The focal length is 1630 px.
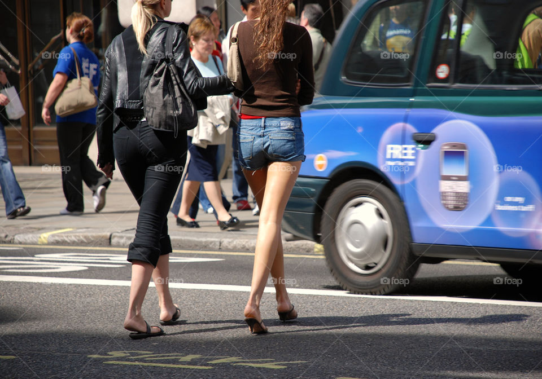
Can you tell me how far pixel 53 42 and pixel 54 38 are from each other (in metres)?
0.07

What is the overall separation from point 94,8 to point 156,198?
67.8 feet

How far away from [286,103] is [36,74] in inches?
844

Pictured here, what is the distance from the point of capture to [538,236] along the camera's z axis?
30.8 feet

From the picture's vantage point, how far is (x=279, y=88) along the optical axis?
8.73 m

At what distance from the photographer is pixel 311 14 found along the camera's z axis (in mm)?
18109

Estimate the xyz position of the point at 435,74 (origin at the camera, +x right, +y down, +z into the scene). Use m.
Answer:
(1.05, -0.73, 10.39)

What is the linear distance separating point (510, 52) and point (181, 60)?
7.81 ft

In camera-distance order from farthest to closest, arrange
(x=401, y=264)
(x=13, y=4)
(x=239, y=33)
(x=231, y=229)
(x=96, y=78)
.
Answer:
(x=13, y=4), (x=96, y=78), (x=231, y=229), (x=401, y=264), (x=239, y=33)

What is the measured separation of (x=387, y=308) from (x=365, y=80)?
1.87 metres

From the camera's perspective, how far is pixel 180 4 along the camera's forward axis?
21.2m

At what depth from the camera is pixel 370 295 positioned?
10805 mm

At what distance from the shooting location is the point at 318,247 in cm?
1506

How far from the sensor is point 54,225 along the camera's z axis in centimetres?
1750

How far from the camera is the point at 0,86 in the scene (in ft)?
62.6

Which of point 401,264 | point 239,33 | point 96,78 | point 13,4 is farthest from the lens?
point 13,4

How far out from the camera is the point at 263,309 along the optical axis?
1011 centimetres

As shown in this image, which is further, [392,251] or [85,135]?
[85,135]

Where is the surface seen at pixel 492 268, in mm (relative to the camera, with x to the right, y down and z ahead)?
(1802, 642, 13258)

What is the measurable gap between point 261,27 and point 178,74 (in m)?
0.52

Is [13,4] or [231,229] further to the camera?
[13,4]

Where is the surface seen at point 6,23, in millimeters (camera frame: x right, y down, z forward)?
(-4873, -3063, 29953)

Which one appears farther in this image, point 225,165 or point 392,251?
point 225,165
